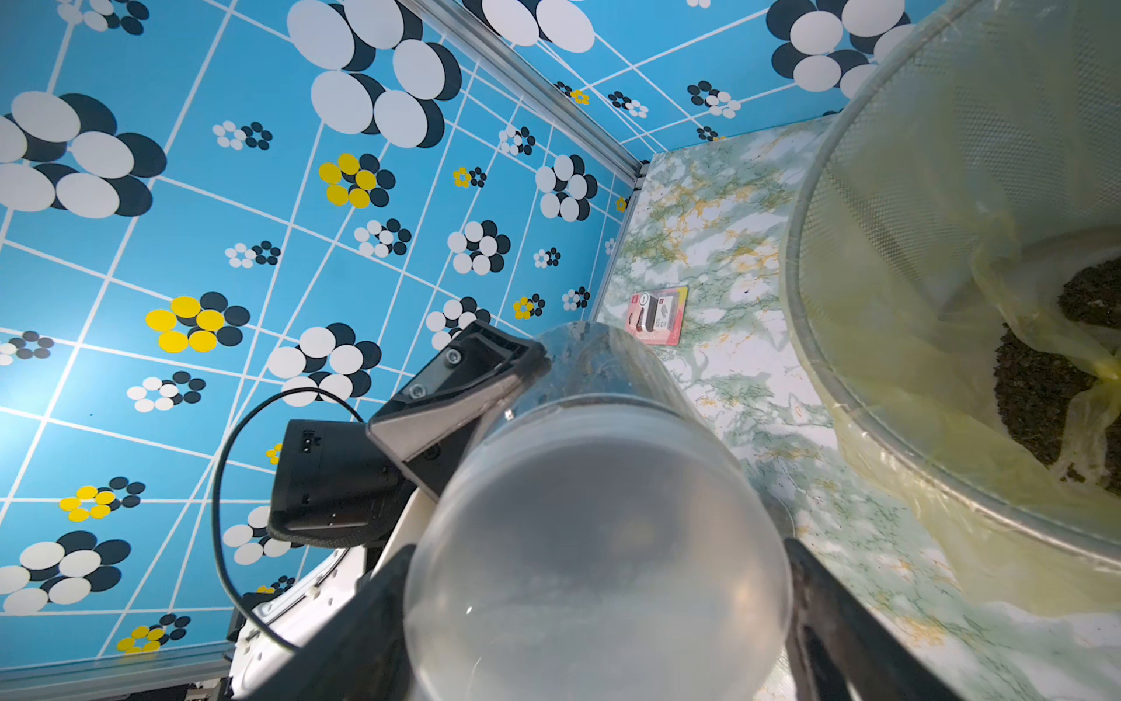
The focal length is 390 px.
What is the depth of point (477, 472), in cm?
8.1
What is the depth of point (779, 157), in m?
0.583
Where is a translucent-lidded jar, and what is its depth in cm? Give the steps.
Location: (535, 602)
Edge pixels: (436, 511), (765, 511)
Size in the image = 765 - 436 = 329 px
Real size: about 6.8 cm
Distance from the camera = focal length * real size / size in the image = 390 * 6.8 / 329 = 8.1 cm
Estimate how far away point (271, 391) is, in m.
0.624
